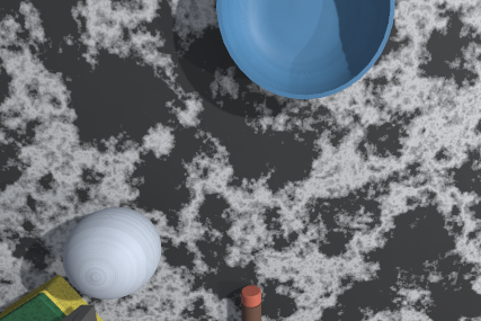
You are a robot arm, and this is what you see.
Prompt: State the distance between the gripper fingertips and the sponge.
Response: 27.0 cm

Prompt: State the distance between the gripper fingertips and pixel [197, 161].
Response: 20.3 cm

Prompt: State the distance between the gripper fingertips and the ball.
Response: 18.0 cm

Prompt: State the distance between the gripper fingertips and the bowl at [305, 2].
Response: 21.8 cm

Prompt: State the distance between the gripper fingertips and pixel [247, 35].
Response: 20.2 cm

